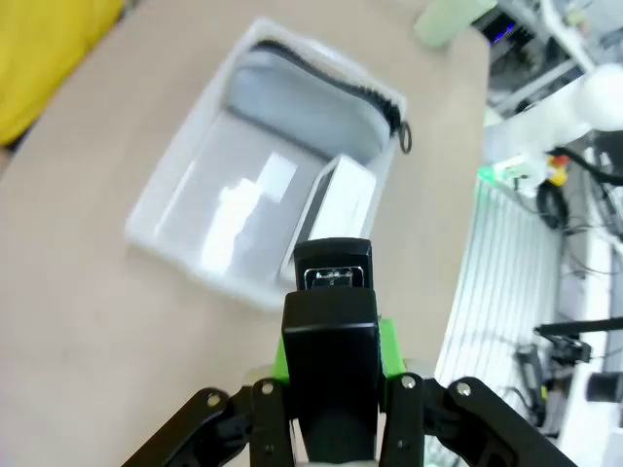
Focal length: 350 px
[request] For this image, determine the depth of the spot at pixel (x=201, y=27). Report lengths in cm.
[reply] 41.0 centimeters.
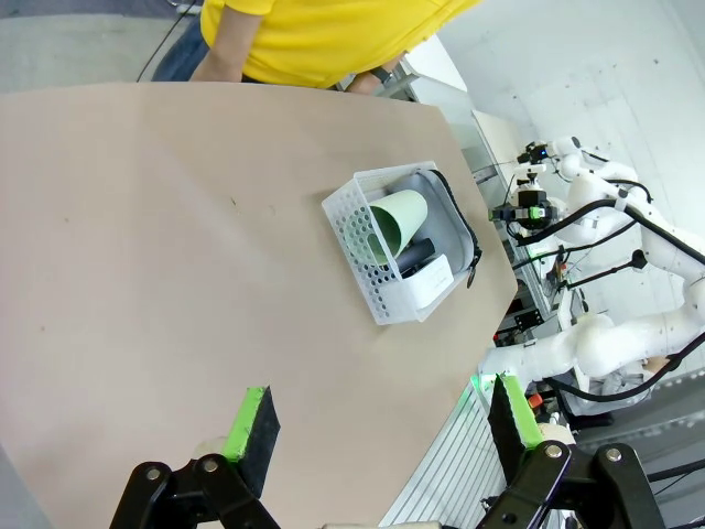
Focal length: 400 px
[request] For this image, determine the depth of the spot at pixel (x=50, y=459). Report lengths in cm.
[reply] 21.2 centimeters.
